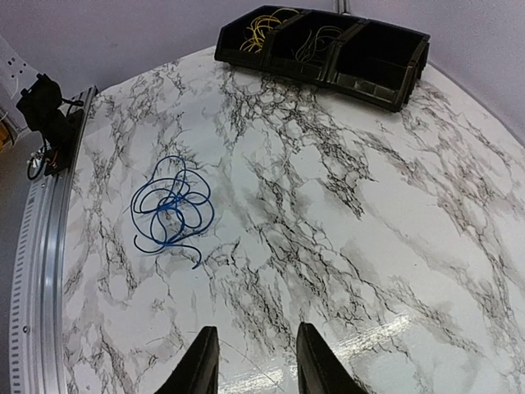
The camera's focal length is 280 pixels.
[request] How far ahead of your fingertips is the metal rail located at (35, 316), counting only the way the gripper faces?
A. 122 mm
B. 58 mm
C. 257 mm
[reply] A
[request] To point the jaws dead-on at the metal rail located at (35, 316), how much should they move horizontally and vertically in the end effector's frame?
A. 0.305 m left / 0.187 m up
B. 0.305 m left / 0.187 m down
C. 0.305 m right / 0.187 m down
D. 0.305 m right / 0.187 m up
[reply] B
